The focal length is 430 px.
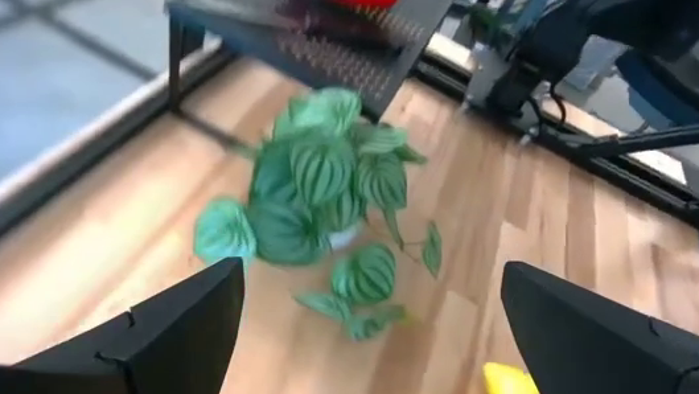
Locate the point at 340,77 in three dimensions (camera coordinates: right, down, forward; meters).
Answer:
(-0.009, -0.107, 0.386)

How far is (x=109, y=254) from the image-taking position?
0.353 metres

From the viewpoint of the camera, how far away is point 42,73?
60.88 inches

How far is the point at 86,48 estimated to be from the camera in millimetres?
1710

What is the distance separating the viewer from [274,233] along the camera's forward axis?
0.329m

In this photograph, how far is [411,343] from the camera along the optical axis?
1.295 feet

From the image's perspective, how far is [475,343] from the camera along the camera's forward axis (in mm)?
417

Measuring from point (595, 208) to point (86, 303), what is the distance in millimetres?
646

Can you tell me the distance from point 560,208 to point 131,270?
543mm

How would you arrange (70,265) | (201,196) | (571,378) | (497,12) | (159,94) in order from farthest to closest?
(497,12)
(159,94)
(201,196)
(70,265)
(571,378)

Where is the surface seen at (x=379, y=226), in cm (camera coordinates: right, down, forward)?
(2.6, 2.6, 37.7)

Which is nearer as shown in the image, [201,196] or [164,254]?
[164,254]

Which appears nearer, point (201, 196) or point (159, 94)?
point (201, 196)

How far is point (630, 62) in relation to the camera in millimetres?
2074

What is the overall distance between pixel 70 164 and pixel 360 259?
0.278 metres

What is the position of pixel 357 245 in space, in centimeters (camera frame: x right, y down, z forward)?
(0.7, 4.2, 37.5)

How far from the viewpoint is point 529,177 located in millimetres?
624

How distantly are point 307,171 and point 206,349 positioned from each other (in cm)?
24.1

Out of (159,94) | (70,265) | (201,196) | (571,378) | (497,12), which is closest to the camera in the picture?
(571,378)

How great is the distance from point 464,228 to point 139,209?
1.167 feet

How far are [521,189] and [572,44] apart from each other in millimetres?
203

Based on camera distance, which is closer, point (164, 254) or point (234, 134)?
point (164, 254)

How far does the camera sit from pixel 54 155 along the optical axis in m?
0.384
